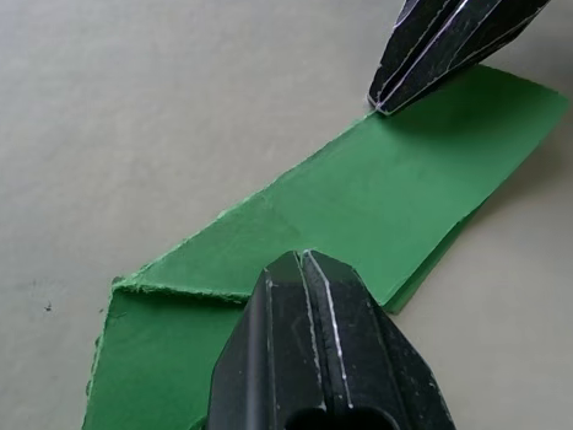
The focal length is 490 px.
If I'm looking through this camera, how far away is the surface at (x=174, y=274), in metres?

0.10 m

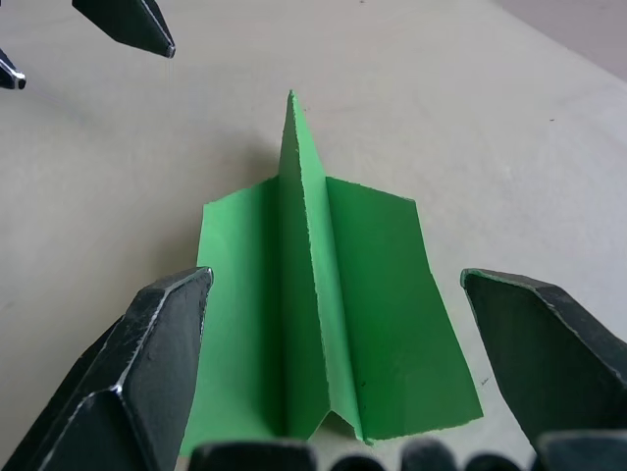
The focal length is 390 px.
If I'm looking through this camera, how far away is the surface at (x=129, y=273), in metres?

0.15 m

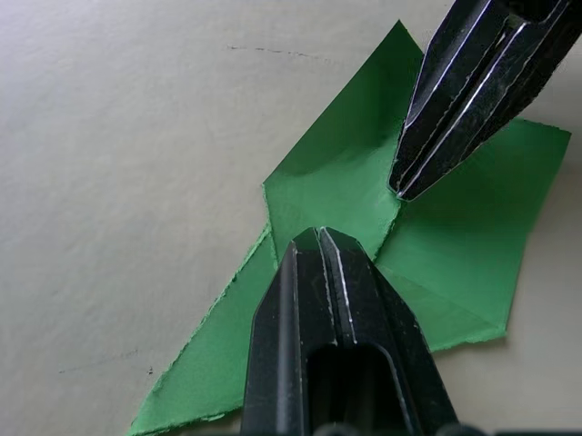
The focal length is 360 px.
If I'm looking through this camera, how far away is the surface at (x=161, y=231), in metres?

0.10 m

